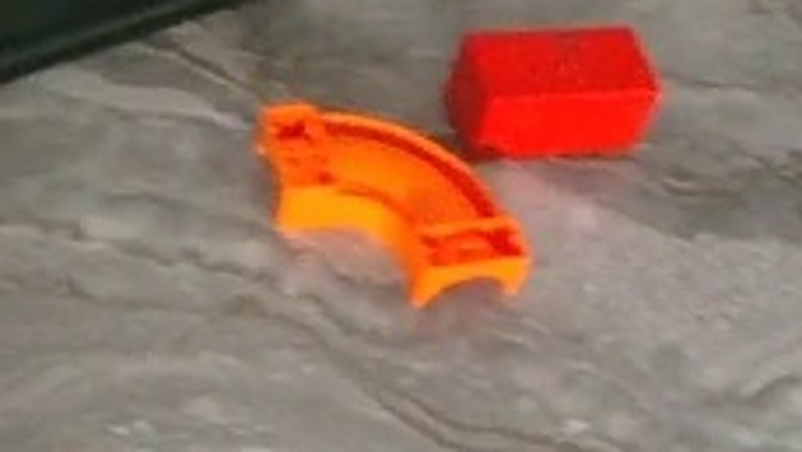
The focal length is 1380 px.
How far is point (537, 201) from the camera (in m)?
0.433
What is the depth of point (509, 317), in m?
0.404
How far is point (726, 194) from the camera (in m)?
0.458
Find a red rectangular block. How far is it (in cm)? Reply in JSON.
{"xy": [530, 89], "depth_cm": 41.9}
